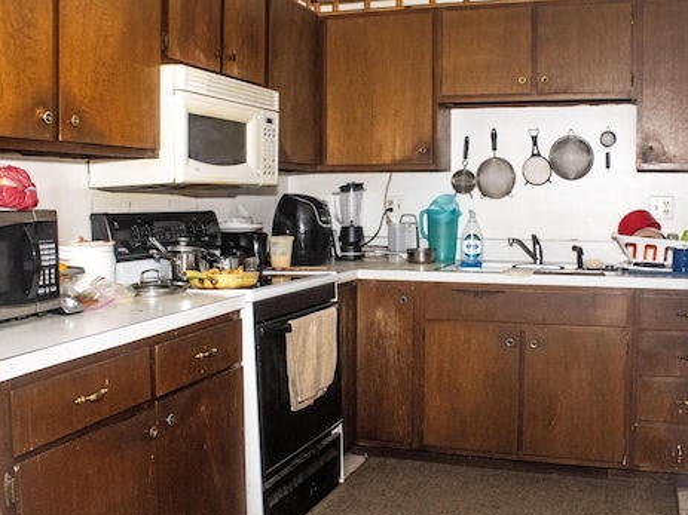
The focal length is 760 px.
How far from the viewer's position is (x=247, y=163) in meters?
2.93

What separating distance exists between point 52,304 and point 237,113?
1.09 metres

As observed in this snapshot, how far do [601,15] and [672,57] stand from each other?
1.19 feet

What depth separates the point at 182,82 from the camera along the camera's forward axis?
2.52 m

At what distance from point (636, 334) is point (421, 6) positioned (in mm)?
1803

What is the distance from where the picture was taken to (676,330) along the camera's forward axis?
296 centimetres

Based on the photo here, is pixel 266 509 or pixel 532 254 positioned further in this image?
pixel 532 254

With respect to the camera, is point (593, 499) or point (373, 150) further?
point (373, 150)

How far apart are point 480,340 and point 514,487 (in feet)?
2.00

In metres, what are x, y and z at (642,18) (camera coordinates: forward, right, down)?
(3.28, 1.32, -1.06)

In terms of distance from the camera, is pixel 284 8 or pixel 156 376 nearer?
pixel 156 376

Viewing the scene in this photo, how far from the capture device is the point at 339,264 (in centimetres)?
358

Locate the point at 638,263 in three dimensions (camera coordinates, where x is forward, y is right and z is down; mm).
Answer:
(3204, 1264, 26)

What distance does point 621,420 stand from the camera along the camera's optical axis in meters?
3.05

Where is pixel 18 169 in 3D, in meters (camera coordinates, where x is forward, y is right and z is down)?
(2.19, -0.91, -0.25)

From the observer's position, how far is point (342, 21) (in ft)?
12.1

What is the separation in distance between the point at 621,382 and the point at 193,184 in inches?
72.9

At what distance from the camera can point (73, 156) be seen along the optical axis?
2.54 m

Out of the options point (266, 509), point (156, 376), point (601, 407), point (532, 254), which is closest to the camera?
point (156, 376)

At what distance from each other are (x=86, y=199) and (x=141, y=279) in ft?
1.12

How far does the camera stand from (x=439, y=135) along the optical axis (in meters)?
3.59

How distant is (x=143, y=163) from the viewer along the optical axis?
258 cm

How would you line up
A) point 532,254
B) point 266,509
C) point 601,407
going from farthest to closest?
point 532,254 → point 601,407 → point 266,509
